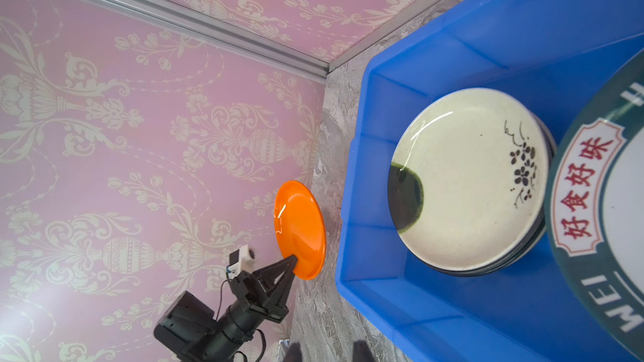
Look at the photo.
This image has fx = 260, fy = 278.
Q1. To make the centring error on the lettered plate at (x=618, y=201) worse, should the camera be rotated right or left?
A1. left

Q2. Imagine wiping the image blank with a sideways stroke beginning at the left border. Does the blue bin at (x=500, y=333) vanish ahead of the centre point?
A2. no

